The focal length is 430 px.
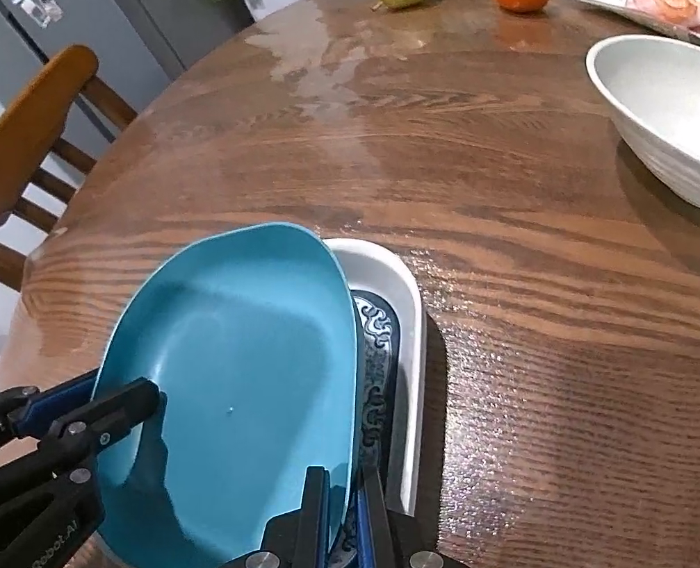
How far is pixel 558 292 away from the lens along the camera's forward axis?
0.560 ft

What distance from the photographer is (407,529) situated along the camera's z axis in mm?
84

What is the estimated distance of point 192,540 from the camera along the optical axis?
0.412 feet

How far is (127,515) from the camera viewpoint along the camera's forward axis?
132 mm

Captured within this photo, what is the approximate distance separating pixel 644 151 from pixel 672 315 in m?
0.07

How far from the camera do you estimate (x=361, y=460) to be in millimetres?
123

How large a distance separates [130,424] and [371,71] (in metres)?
0.32

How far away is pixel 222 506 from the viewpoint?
132 millimetres

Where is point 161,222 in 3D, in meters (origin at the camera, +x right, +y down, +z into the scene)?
(-0.138, -0.050, 0.297)

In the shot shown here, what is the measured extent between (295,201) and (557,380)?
178 mm

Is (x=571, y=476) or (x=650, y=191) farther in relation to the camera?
(x=650, y=191)

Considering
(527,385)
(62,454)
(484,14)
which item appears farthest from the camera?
(484,14)

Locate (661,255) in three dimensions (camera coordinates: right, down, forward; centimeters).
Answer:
(14.7, -2.1, 16.5)

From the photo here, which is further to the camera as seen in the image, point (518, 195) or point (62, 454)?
point (518, 195)

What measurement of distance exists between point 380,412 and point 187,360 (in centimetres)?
8.9

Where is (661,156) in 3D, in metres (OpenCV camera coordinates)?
(0.131, -0.062, 0.143)

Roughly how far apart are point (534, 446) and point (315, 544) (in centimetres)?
9.7

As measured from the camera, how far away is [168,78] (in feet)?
3.51

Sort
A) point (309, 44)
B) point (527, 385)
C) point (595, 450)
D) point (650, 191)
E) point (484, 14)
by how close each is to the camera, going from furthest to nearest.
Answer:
point (309, 44) → point (484, 14) → point (650, 191) → point (527, 385) → point (595, 450)

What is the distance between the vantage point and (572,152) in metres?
0.22

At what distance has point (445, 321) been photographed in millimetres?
179

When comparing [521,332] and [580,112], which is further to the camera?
[580,112]

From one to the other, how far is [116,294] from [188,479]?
0.17 meters
